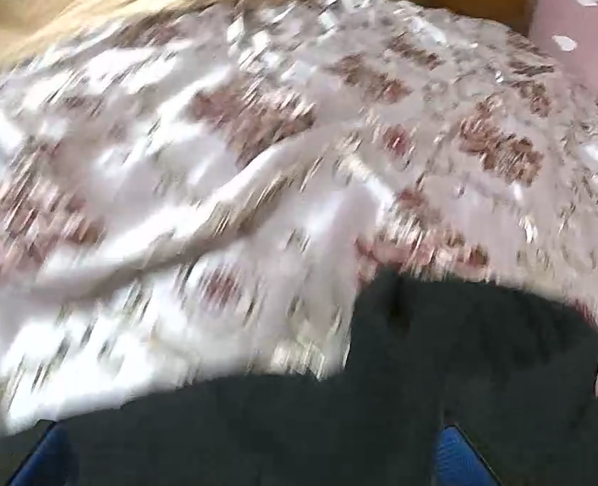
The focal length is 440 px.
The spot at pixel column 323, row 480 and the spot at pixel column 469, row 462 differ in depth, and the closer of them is the spot at pixel column 469, row 462.
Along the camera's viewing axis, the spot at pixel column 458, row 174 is 509 millimetres out.
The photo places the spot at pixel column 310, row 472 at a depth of 197 millimetres.
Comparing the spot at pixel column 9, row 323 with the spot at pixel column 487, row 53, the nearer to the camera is the spot at pixel column 9, row 323.
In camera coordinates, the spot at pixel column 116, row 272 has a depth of 291 millimetres.
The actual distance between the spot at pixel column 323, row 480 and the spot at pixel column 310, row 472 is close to 8 millimetres.
